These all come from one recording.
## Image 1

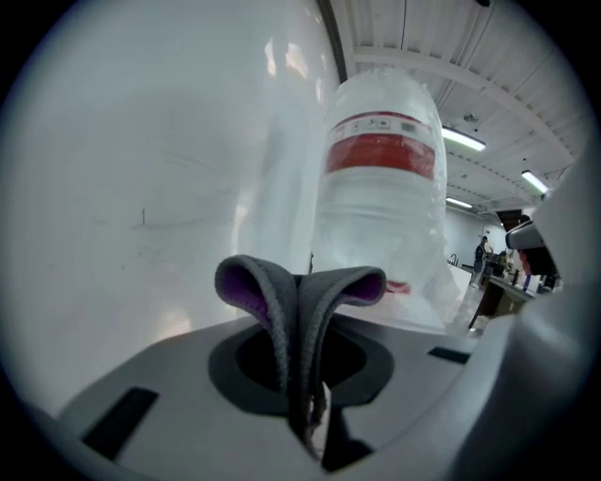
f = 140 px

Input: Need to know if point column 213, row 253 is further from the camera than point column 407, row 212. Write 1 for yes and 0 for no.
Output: 1
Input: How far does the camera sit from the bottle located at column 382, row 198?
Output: 186 millimetres
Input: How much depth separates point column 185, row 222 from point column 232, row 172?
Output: 74 millimetres
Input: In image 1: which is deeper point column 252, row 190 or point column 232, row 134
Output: Point column 252, row 190
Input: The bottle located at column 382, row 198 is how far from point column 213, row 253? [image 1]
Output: 312 millimetres
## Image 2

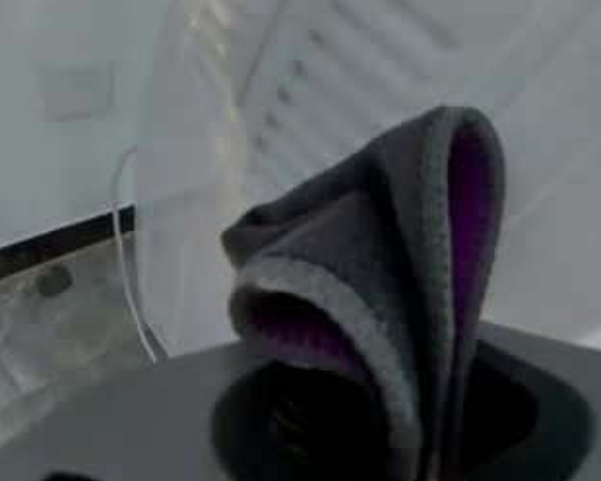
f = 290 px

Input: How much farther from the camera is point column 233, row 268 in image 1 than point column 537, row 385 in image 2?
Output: 25 millimetres
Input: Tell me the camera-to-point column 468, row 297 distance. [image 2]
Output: 68 millimetres
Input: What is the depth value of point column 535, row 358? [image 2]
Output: 60 millimetres
